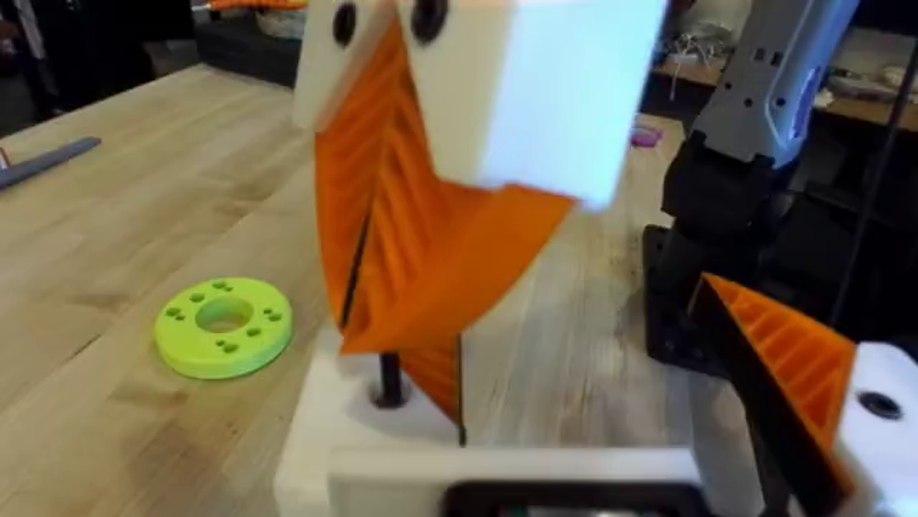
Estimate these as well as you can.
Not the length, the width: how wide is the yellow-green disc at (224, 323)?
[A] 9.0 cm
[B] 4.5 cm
[A]
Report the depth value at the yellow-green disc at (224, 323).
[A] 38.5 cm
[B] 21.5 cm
[A]
